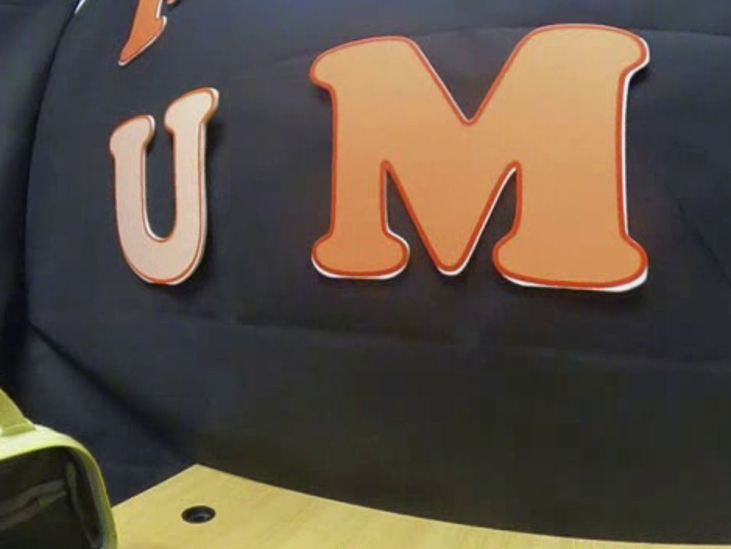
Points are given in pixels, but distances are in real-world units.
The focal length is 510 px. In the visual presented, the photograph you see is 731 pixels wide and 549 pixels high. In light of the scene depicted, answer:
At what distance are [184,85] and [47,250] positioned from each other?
43.1 cm

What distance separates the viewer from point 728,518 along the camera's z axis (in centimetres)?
40.9

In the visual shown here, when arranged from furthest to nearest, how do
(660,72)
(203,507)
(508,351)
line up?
(203,507), (508,351), (660,72)

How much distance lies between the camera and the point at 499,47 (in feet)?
1.471

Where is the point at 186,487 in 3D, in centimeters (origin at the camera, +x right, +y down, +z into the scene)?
(-30.9, 37.2, 74.2)

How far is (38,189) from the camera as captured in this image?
2.685 feet

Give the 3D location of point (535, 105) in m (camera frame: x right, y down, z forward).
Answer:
(0.146, -0.184, 0.436)

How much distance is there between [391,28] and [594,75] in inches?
8.67

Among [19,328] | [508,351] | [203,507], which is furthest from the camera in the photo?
[19,328]

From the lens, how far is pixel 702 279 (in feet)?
1.273

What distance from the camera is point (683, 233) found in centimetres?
39.1

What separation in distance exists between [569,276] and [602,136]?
0.150 m

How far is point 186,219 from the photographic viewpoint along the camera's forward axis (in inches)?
25.76

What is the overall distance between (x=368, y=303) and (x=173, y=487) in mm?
514

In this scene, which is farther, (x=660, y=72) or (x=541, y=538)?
(x=541, y=538)

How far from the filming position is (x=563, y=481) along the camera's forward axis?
1.615 ft

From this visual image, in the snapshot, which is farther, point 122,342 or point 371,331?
point 122,342

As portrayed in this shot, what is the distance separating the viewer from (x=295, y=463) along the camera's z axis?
26.15 inches

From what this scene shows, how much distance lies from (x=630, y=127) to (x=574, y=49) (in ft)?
0.332

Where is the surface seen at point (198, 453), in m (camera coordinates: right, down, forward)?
(-0.276, 0.303, 0.745)

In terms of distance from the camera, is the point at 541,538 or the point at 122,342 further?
the point at 122,342

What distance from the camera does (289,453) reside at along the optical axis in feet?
2.174

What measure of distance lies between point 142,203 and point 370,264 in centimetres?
38.4
